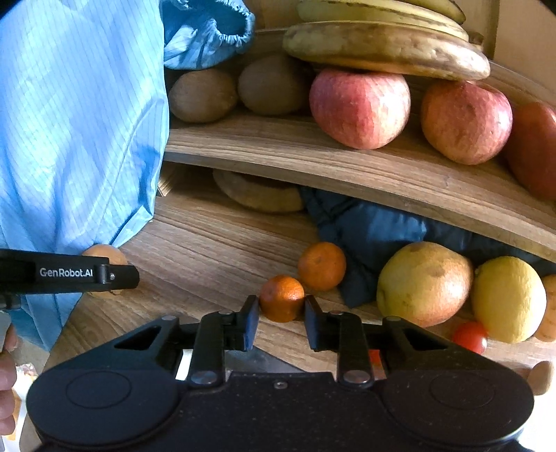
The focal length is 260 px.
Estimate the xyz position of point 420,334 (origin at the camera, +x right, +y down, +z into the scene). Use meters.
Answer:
(0.047, 0.031, 0.074)

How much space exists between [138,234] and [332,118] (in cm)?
20.1

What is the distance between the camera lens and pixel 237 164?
169 mm

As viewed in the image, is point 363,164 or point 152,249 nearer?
point 363,164

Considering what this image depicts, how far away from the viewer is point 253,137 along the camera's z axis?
179mm

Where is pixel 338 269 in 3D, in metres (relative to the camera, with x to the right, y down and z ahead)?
(0.036, 0.019, 0.162)

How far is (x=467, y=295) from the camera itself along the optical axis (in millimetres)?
122

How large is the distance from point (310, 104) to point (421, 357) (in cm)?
14.1

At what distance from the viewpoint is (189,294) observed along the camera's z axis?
18.4cm

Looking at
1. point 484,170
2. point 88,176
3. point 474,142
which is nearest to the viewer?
point 474,142

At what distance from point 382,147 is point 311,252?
0.272 feet

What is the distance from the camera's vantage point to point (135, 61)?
0.134 meters

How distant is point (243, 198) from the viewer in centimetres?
21.2

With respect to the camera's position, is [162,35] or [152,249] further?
[152,249]

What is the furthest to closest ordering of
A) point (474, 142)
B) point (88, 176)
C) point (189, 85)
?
point (189, 85), point (88, 176), point (474, 142)

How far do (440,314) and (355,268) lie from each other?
0.207 ft

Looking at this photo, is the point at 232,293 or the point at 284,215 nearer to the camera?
the point at 232,293

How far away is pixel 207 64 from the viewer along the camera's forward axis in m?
0.170

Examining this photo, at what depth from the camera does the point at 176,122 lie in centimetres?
21.1

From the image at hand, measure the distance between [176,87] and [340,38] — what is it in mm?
141

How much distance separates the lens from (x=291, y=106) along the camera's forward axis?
17.4 cm

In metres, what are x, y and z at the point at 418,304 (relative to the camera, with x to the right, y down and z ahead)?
(0.072, 0.033, 0.121)

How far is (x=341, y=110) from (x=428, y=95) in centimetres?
6.0
